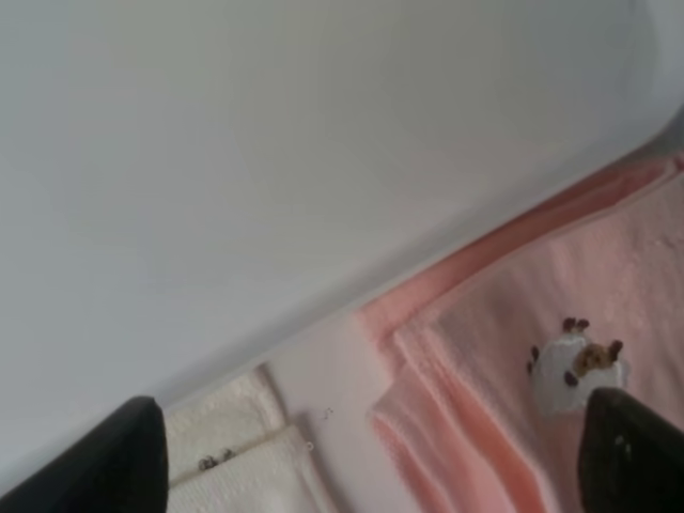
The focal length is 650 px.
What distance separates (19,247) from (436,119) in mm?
135

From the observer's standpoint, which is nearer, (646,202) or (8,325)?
(8,325)

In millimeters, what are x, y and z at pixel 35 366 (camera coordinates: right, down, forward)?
(-93, 31, 195)

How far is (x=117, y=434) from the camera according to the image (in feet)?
0.338

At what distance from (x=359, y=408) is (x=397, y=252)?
0.183 ft

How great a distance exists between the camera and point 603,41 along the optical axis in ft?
0.748

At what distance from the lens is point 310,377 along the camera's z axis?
0.720ft

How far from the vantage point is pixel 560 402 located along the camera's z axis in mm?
234

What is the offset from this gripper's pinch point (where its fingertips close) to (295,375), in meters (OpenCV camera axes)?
(-0.021, 0.008, 0.094)

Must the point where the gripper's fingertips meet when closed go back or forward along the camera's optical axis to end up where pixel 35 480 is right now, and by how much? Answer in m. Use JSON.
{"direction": "back", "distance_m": 0.033}

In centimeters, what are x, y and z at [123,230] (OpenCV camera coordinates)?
(-6.8, -0.9, 19.7)

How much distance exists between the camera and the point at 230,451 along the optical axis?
0.706 feet

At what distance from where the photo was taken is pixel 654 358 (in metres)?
0.244

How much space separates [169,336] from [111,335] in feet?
0.056

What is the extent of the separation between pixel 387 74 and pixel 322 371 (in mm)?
101

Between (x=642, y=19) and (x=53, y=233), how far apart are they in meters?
0.209

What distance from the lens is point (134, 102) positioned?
192mm

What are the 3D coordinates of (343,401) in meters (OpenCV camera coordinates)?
(-0.001, 0.048, 0.224)

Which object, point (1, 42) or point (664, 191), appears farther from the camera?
point (664, 191)

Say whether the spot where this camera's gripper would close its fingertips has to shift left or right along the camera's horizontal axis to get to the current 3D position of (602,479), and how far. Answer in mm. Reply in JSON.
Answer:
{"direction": "right", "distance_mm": 41}

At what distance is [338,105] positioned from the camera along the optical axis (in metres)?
0.208

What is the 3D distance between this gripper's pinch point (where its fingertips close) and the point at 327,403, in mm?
101

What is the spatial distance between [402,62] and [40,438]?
16.3 cm

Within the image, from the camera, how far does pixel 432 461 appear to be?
9.21 inches
